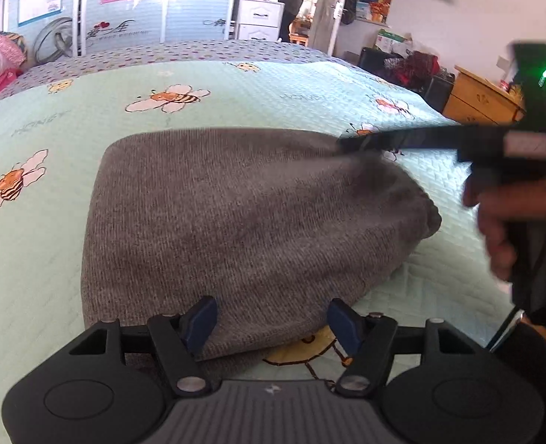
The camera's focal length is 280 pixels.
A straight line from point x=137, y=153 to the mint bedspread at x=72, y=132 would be 26.9 cm long.
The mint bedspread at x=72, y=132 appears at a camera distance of 33.5 cm.
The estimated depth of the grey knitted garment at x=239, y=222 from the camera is 16.4 cm.
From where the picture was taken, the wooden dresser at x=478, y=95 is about 104.6 cm away.
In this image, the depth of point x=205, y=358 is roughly 12.4 cm.
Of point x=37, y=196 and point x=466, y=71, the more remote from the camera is point x=466, y=71.
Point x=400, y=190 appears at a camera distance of 20.4 cm.
